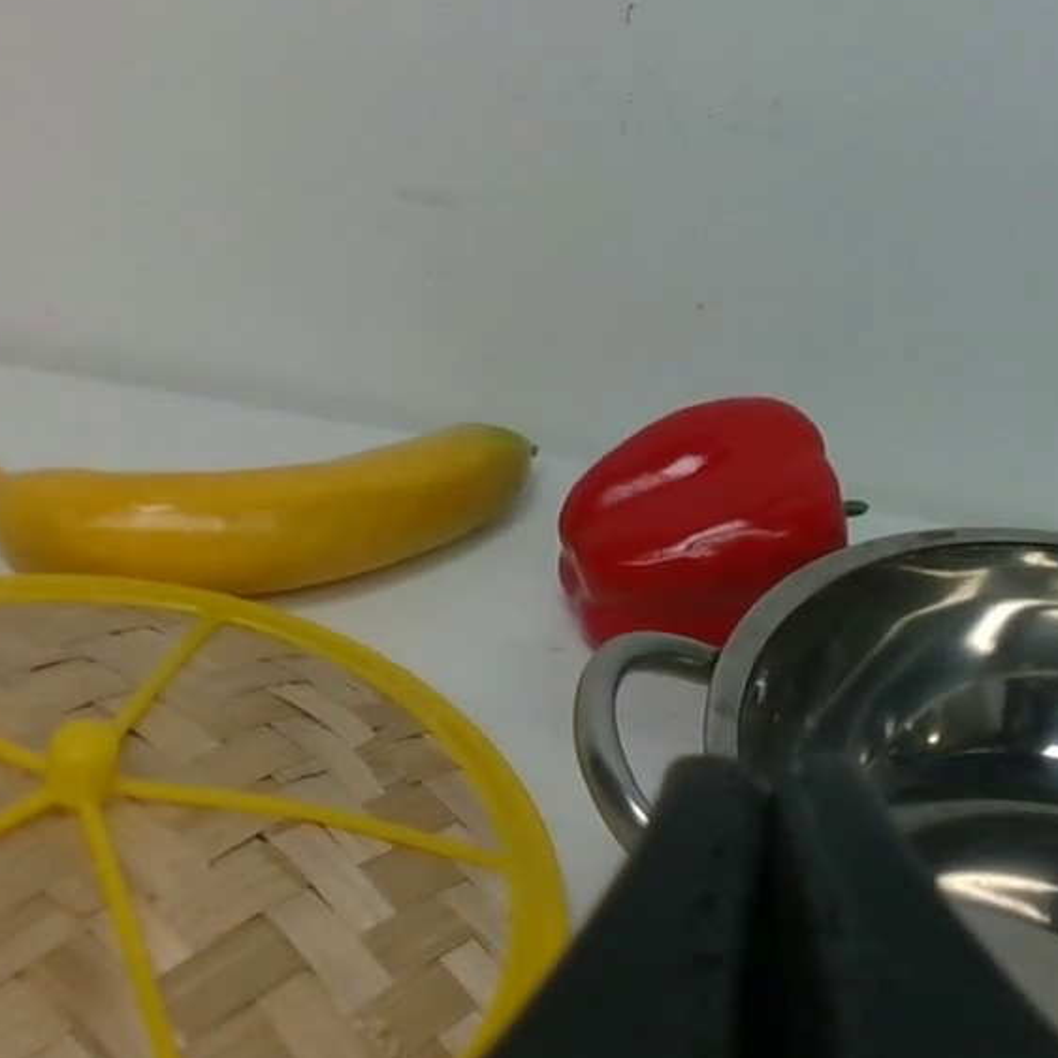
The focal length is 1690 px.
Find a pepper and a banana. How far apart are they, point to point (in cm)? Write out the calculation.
Pepper: pixel (701, 509), depth ~ 50.7 cm
Banana: pixel (275, 528), depth ~ 50.0 cm
Difference in the image plane ~ 12.5 cm
Depth difference = 50.7 - 50.0 = 0.7 cm
Distance = sqrt(difference in the image plane**2 + depth difference**2) = sqrt(12.5**2 + 0.7**2) = 12.5 cm
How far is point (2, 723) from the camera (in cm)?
38.8
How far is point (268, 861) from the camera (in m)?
0.374
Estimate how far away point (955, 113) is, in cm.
58.5
